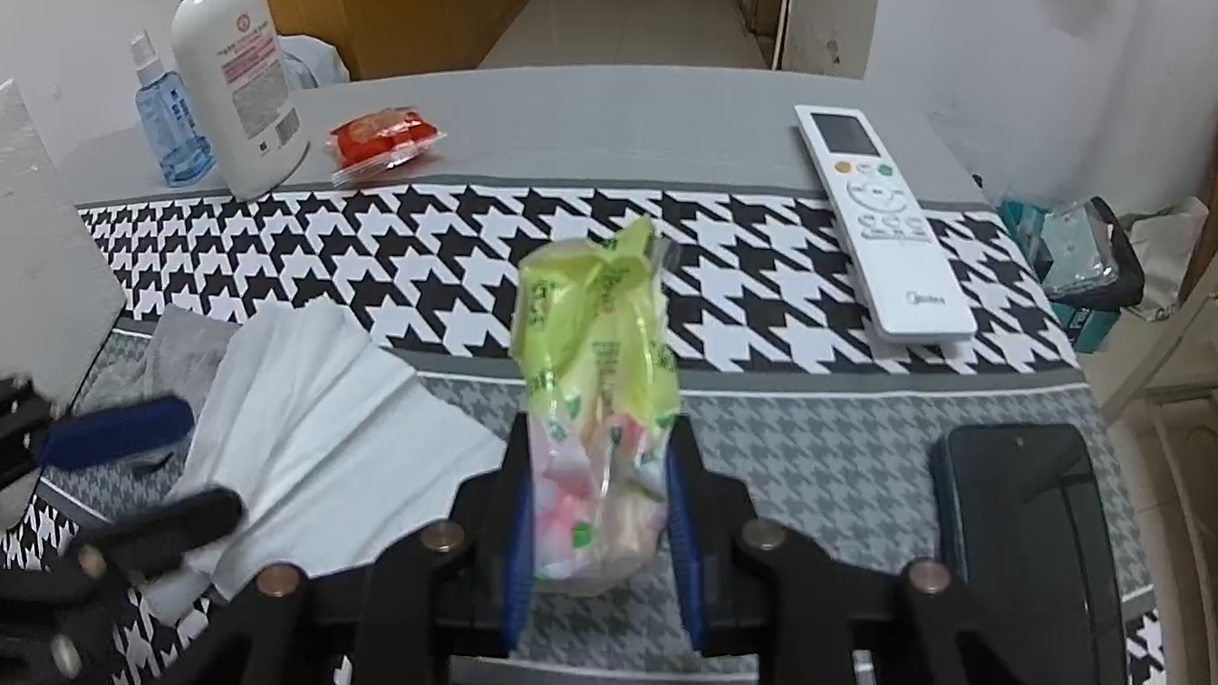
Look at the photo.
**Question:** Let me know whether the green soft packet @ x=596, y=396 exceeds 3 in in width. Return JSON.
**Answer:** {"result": false}

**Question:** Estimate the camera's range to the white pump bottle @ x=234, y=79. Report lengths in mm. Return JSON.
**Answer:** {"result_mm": 264}

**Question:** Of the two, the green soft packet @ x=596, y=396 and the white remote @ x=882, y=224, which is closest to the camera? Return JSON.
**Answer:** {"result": "green soft packet"}

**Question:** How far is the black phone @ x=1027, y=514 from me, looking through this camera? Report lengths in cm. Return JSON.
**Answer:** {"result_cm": 14.1}

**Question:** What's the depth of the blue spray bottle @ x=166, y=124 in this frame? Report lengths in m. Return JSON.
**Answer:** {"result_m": 0.312}

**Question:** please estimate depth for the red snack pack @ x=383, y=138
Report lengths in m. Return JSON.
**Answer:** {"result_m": 0.304}

